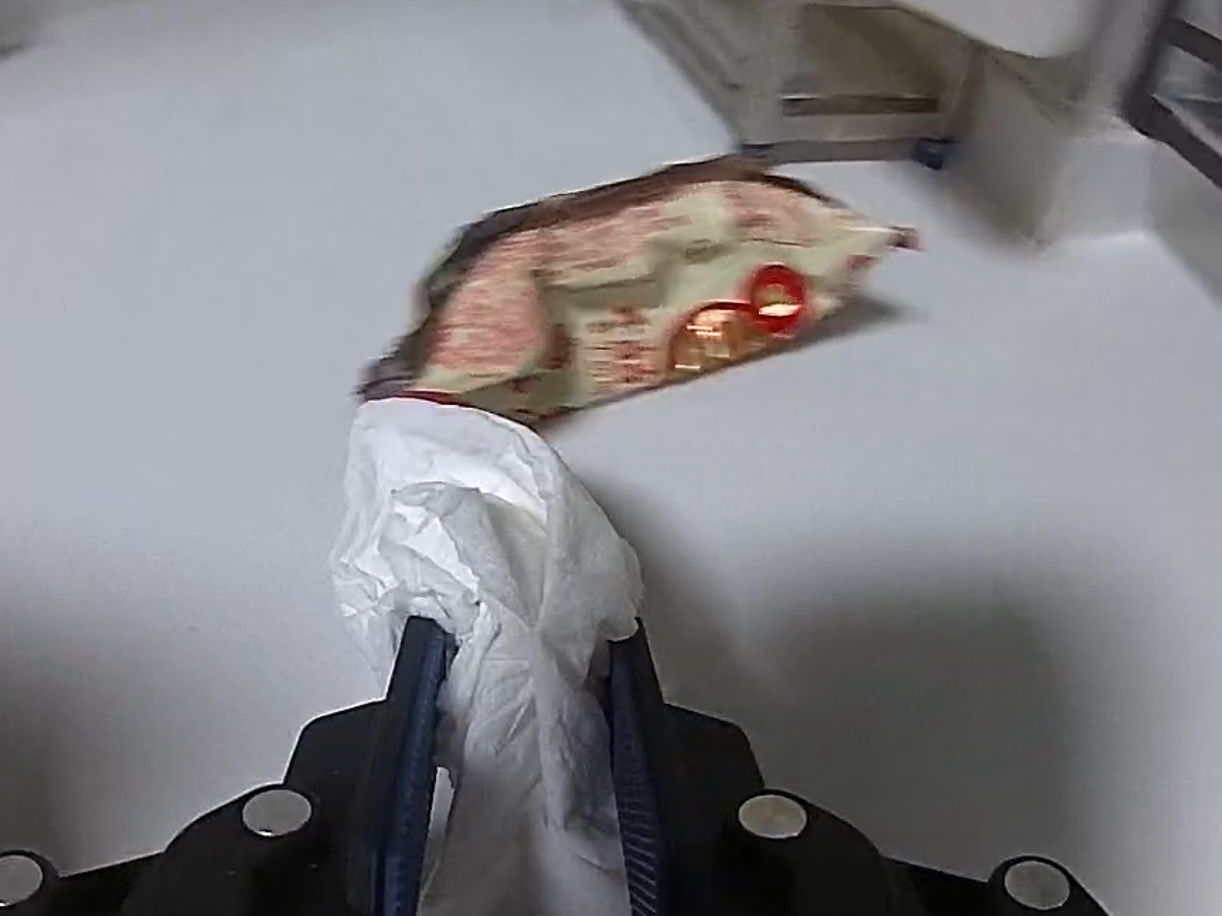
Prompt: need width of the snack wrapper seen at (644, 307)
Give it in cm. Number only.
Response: 4.5

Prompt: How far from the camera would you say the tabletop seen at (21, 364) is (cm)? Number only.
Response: 19.5

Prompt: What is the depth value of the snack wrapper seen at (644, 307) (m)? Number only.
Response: 0.179

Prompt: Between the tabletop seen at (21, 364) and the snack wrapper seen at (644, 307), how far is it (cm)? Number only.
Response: 15.3

